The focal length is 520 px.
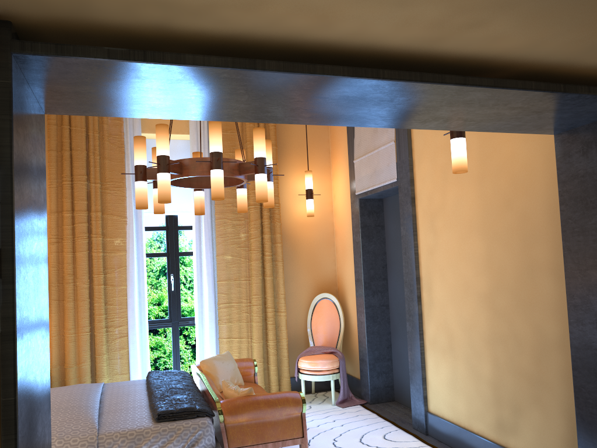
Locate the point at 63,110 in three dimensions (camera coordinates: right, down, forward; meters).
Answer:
(-0.88, -0.47, 1.94)

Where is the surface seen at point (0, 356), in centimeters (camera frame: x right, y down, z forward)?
(-78, 32, 136)

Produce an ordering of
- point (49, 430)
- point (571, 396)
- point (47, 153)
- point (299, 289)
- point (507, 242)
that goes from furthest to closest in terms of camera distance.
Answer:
point (299, 289) → point (47, 153) → point (507, 242) → point (571, 396) → point (49, 430)

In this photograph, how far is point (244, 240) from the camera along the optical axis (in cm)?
577

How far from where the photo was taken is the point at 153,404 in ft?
11.5

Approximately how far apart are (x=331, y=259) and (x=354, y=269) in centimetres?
62

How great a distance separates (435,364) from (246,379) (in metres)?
1.79

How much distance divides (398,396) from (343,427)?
39.1 inches

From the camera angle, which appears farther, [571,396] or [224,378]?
[224,378]

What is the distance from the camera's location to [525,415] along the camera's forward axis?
10.8ft

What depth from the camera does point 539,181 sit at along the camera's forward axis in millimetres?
3130

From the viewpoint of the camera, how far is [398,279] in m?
5.32

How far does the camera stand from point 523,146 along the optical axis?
3.25 m

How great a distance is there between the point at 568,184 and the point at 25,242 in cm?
248

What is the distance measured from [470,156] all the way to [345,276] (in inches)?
101

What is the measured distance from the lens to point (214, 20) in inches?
58.2

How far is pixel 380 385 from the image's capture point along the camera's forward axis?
5435 mm

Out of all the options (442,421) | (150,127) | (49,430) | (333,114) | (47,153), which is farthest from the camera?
(150,127)

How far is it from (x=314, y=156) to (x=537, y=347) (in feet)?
12.2

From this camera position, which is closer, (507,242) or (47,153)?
(507,242)

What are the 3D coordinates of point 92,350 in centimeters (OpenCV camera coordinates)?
(-208, 117, 522)

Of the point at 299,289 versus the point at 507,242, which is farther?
the point at 299,289

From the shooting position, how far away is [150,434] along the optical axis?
3.17 metres
